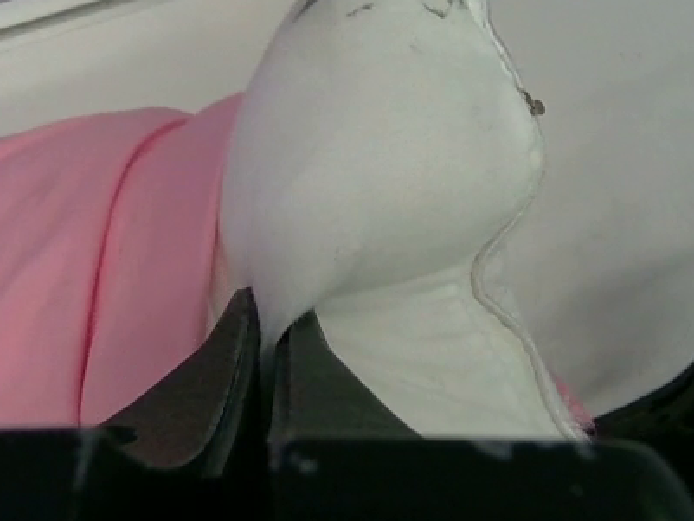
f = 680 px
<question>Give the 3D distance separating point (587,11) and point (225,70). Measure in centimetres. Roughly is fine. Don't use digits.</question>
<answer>Thirty-two centimetres</answer>
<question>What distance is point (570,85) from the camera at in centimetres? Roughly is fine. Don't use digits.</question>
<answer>Fifty-seven centimetres</answer>
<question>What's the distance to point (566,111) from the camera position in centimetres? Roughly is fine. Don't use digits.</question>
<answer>Fifty-seven centimetres</answer>
